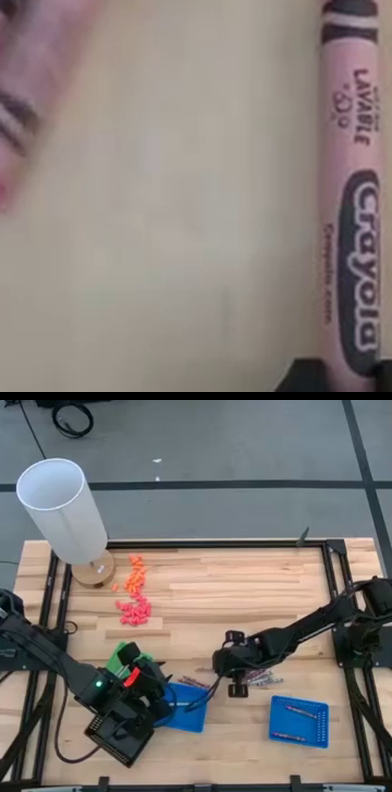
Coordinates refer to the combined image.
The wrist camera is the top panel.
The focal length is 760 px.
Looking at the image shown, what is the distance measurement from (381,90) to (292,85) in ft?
0.044

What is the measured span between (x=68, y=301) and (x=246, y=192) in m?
0.030

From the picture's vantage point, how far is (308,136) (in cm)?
11.3

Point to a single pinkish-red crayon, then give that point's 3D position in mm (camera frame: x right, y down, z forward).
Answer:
(351, 187), at (22, -1, 108)

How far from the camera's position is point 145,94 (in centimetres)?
11.6

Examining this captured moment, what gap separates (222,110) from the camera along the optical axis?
115mm

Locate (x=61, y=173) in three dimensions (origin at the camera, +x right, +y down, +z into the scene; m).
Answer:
(-0.019, -0.003, 0.115)

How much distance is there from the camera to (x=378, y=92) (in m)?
0.114

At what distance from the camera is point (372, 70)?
0.111 meters

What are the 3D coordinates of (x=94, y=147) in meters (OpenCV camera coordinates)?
(-0.015, -0.007, 0.115)

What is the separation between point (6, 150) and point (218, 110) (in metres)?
0.031

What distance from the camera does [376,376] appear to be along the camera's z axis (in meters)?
0.100

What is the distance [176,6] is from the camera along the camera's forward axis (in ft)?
0.389

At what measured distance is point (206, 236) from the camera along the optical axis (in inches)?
4.40
